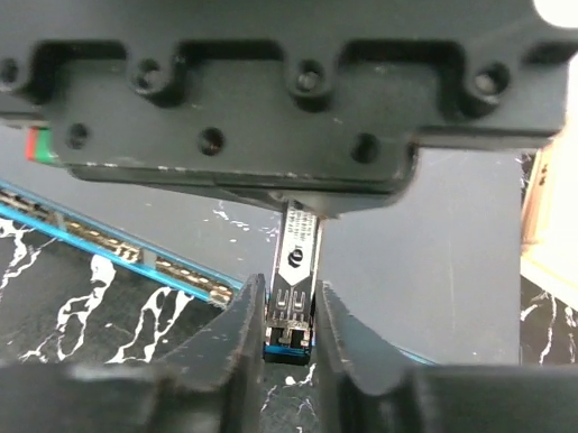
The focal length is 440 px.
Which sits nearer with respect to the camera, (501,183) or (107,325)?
(107,325)

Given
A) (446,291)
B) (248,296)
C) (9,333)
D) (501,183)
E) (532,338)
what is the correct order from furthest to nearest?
(501,183), (532,338), (446,291), (9,333), (248,296)

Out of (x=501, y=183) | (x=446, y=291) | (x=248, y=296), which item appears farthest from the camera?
(x=501, y=183)

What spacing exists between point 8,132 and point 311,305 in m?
0.281

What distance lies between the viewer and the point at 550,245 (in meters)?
0.382

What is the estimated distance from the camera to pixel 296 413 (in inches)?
11.70

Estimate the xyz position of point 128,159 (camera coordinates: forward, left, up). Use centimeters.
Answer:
(6.1, 2.2, 0.8)

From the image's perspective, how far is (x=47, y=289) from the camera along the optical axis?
29.9 centimetres

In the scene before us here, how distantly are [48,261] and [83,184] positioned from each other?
0.062 metres

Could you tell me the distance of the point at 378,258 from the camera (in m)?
0.332

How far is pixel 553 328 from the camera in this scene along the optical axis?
39.6cm

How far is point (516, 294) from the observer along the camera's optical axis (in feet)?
1.142

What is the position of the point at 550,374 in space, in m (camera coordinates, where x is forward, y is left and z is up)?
(0.034, -0.021, -0.012)

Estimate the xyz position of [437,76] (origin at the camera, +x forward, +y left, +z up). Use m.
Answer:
(0.052, -0.018, 0.017)

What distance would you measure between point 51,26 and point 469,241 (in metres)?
0.360

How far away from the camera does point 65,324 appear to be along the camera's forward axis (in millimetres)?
290

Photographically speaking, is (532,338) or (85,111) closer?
(85,111)

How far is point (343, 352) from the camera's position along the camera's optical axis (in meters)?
0.084

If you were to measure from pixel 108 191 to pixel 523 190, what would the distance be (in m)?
0.434

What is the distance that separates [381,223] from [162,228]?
16.7 cm

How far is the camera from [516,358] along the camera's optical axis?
316 millimetres

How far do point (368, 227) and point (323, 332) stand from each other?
0.829 feet

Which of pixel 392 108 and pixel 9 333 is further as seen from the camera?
pixel 9 333
